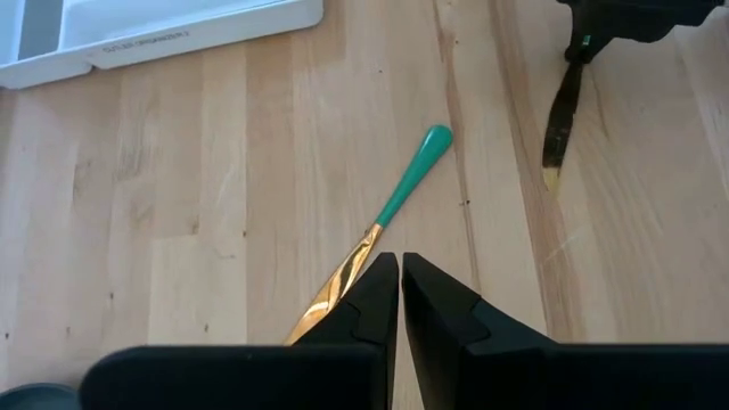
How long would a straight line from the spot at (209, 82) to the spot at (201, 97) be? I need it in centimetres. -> 1.7 centimetres
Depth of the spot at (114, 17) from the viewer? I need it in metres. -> 0.373 metres
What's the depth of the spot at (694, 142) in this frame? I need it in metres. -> 0.279 metres
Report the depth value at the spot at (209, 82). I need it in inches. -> 14.4 inches
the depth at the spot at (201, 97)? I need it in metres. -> 0.365 metres
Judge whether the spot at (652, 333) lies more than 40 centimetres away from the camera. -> no
